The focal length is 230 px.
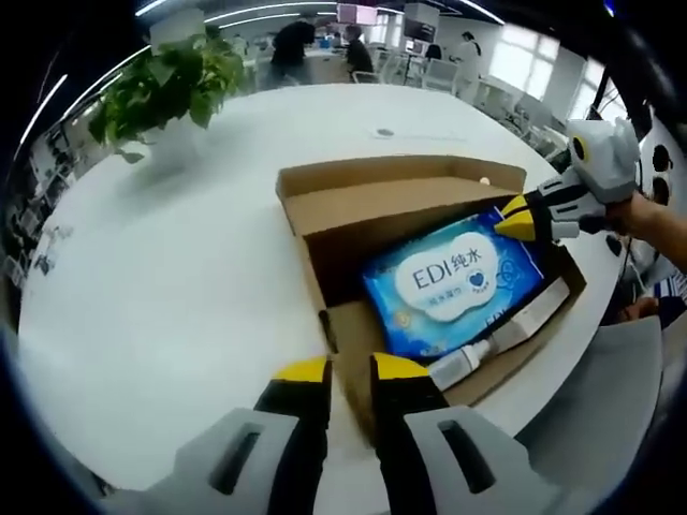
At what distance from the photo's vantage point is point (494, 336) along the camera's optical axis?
18.7 centimetres

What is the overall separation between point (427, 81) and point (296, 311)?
10.945 ft

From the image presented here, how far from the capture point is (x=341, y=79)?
2.265 m

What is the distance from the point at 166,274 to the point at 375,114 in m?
0.627

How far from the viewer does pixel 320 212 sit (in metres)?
0.211

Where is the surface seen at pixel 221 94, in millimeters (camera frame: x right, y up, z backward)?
(-281, 346, -337)

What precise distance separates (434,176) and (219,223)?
350 millimetres

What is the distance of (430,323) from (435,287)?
0.033 m

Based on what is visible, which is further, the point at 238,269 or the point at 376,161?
the point at 376,161

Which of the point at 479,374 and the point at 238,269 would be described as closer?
the point at 479,374

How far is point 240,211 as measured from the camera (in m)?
0.300

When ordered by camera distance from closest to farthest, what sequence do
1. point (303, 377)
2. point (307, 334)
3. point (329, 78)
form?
point (303, 377) < point (307, 334) < point (329, 78)

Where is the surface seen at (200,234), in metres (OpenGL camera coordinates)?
(-0.217, 0.030, -0.272)

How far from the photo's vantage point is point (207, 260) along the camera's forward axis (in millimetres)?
250

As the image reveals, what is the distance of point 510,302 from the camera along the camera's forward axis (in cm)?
18.2

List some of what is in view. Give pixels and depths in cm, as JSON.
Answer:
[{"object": "round white table", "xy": [161, 279], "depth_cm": 22.5}, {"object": "slim white tube", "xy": [497, 334], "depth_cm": 18.4}, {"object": "open cardboard shoe box", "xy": [354, 332], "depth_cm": 21.1}]

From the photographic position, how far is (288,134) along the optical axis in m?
0.451

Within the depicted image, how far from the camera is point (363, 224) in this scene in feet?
0.605
